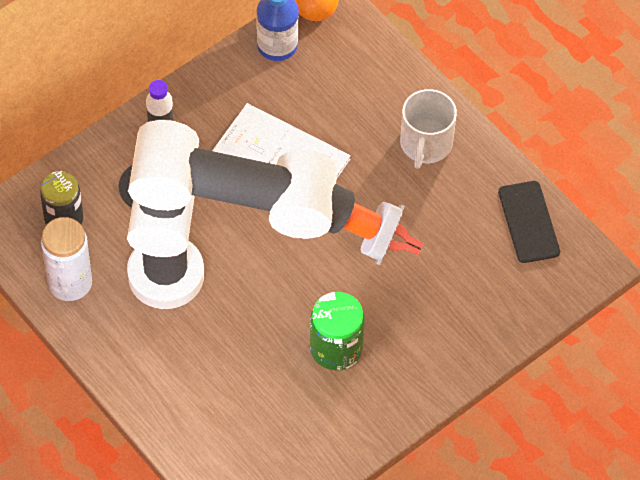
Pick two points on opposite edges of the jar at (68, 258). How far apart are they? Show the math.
Real size ≈ 6.8 cm
Edges: (44, 262), (88, 256)
Size in pixels = sqrt((88 - 44)^2 + (262 - 256)^2) = 44 px
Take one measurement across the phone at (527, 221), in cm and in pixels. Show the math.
Real size ≈ 7.2 cm
Edges: (508, 227), (549, 215)
Size in pixels = sqrt((549 - 508)^2 + (227 - 215)^2) = 43 px
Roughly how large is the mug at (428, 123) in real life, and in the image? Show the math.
Real size ≈ 12.1 cm
Edges: (425, 162), (431, 89)
Size in pixels = sqrt((431 - 425)^2 + (162 - 89)^2) = 73 px
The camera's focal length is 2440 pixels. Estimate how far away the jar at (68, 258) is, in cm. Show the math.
Distance = focal length * real size / size in pixels = 2440 * 6.8 / 44 = 377.1 cm
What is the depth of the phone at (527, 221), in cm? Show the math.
Distance = focal length * real size / size in pixels = 2440 * 7.2 / 43 = 408.6 cm
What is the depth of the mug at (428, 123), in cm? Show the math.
Distance = focal length * real size / size in pixels = 2440 * 12.1 / 73 = 404.4 cm
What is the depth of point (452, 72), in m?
5.032
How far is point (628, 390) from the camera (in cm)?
466.6
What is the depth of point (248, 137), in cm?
404.6
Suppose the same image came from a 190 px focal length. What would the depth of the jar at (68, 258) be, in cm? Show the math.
Distance = focal length * real size / size in pixels = 190 * 6.8 / 44 = 29.4 cm
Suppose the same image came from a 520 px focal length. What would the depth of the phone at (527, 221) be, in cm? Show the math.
Distance = focal length * real size / size in pixels = 520 * 7.2 / 43 = 87.1 cm
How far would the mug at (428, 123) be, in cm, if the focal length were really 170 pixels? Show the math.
Distance = focal length * real size / size in pixels = 170 * 12.1 / 73 = 28.2 cm
